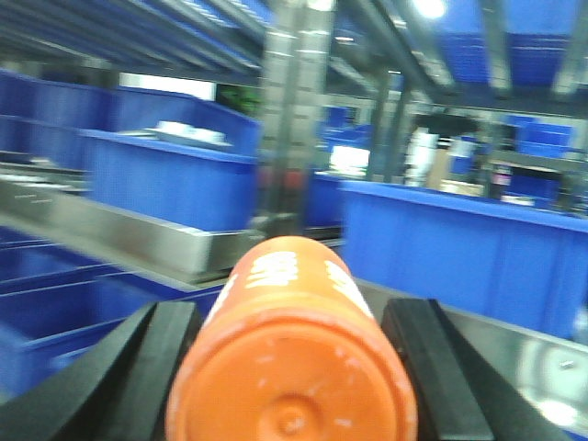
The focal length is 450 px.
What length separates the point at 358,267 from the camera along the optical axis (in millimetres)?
714

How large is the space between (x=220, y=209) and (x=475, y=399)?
2.620ft

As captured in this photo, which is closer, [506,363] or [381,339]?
[381,339]

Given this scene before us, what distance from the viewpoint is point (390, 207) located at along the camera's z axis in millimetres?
683

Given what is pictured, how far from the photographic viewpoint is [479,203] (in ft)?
2.007

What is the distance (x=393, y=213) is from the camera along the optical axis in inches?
26.78

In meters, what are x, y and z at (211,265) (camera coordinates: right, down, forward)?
(-0.131, 0.117, 0.827)

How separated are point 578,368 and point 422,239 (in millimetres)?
240

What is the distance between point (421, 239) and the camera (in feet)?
2.159

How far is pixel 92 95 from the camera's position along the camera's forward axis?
143.5 cm

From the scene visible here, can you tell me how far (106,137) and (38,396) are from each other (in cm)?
98.4

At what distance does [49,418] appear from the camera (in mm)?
66

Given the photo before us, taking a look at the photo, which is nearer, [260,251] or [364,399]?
[364,399]

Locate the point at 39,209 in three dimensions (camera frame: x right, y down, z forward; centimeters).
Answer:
(-55.1, 1.9, 102.5)

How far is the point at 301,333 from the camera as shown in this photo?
8.1 centimetres

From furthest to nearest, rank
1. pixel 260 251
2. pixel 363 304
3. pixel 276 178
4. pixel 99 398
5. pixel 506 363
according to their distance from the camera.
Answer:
pixel 276 178 → pixel 506 363 → pixel 260 251 → pixel 363 304 → pixel 99 398

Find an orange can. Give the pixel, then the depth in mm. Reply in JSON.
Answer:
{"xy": [294, 293], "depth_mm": 92}

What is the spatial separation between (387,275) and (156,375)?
632 mm
